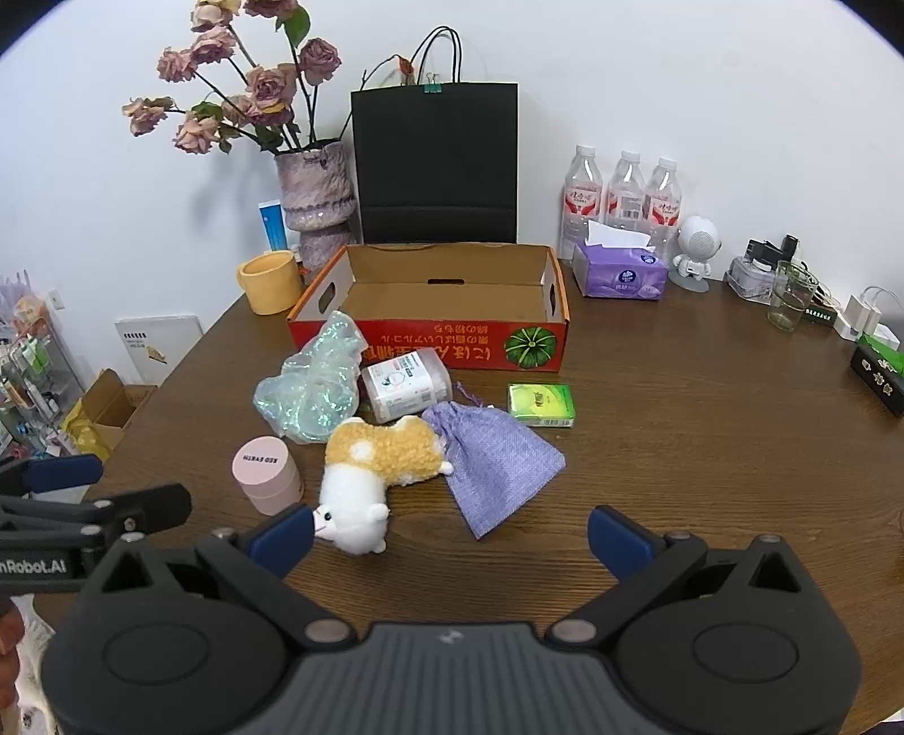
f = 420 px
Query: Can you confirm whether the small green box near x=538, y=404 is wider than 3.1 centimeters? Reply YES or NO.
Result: YES
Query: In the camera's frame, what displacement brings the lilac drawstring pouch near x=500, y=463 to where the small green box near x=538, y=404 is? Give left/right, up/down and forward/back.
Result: 4.7 centimeters right, then 4.9 centimeters up, then 7.6 centimeters forward
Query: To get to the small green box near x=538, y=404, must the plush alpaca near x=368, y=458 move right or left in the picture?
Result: right
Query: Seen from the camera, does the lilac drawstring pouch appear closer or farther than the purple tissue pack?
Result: closer
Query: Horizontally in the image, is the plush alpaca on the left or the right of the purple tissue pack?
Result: left
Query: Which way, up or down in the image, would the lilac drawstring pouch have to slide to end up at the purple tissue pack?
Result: up
